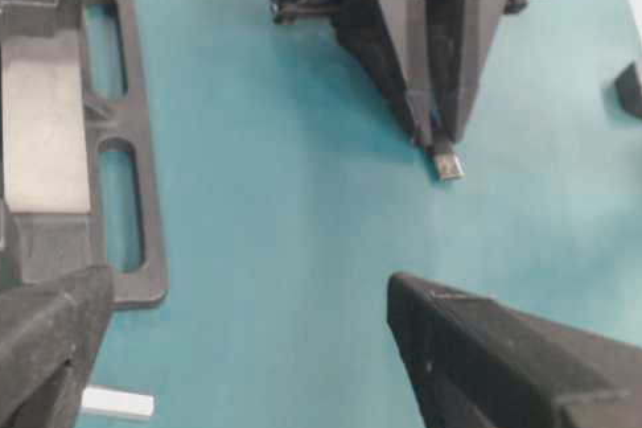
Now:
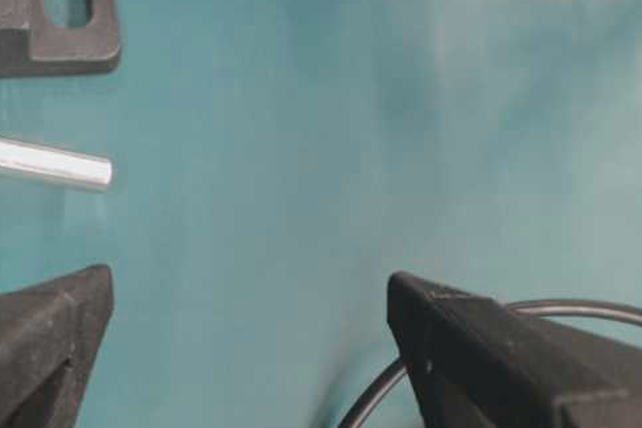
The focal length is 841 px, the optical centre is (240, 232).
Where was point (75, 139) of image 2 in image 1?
[124, 367]
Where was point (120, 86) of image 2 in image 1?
[164, 320]
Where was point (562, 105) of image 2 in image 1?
hidden
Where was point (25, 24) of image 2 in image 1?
hidden
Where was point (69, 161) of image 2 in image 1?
[118, 399]
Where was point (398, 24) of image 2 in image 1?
[405, 262]
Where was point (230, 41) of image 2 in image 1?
[259, 279]
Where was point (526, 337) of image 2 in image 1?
on the gripper
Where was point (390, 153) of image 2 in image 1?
[394, 382]
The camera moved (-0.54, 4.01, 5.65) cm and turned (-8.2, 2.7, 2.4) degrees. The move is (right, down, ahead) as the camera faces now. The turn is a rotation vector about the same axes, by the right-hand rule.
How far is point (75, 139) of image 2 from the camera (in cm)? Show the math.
Same point in image 1: (124, 367)
Lens distortion: small
With the camera's turn undone = (124, 367) rotated by (8.2, -2.7, -2.4) degrees = (88, 252)
Parallax in y = 252 - 139 = 113 px
Pixels from centre = 252 - 232 = 20 px
Depth = (focal length × move down - pixels from centre × move ahead) / parallax = (841 × 4.01 - 20 × 5.65) / 113 = (3372.41 - 113) / 113 = 3259.41 / 113 = 28.8 cm
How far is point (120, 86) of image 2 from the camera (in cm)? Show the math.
Same point in image 1: (164, 320)
Lens distortion: small
With the camera's turn undone = (164, 320) rotated by (8.2, -2.7, -2.4) degrees = (126, 203)
Parallax in y = 203 - 86 = 117 px
Pixels from centre = 203 - 232 = -29 px
Depth = (focal length × move down - pixels from centre × move ahead) / parallax = (841 × 4.01 - (-29) × 5.65) / 117 = (3372.41 - (-163.85)) / 117 = 3536.26 / 117 = 30.2 cm
